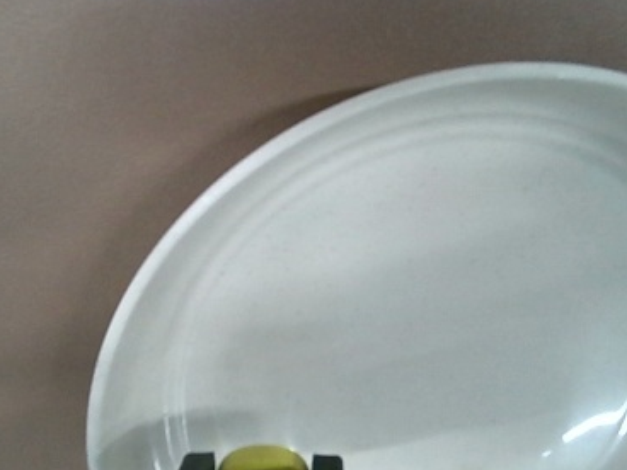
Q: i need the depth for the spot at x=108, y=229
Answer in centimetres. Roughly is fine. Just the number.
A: 17
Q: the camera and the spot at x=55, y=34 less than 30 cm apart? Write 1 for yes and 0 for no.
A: 1
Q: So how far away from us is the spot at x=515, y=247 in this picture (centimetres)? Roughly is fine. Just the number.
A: 18
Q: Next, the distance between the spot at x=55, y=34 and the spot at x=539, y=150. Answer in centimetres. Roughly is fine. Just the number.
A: 12
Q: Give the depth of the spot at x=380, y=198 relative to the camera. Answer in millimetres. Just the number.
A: 167
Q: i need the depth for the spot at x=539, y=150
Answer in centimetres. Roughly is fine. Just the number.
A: 16
